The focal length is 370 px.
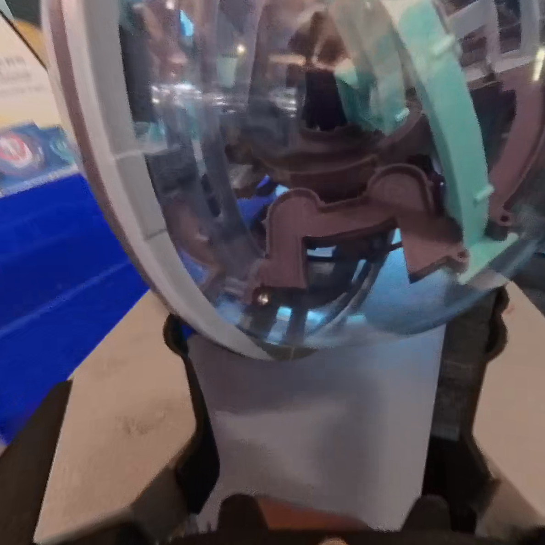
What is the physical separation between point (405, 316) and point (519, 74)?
60mm

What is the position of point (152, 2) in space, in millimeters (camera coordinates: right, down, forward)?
(-19, -46, 75)

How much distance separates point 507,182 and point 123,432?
96 millimetres

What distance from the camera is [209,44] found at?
0.254 ft

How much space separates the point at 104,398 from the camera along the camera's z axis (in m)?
0.08

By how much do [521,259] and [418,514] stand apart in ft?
0.24

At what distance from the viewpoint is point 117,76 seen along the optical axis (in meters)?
0.07

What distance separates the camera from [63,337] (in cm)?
24.8

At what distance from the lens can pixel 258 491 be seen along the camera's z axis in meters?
0.22

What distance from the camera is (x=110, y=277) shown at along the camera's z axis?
0.855 ft

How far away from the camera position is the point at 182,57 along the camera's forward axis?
77 millimetres

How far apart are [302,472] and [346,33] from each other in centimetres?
23.0

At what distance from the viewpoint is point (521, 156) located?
7.6 cm

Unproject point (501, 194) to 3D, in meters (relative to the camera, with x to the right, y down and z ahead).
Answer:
(0.053, -0.017, 0.078)

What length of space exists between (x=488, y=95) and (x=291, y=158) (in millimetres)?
42

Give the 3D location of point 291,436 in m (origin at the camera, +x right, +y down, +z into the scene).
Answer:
(0.016, 0.115, 0.247)

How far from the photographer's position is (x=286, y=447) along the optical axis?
0.790ft
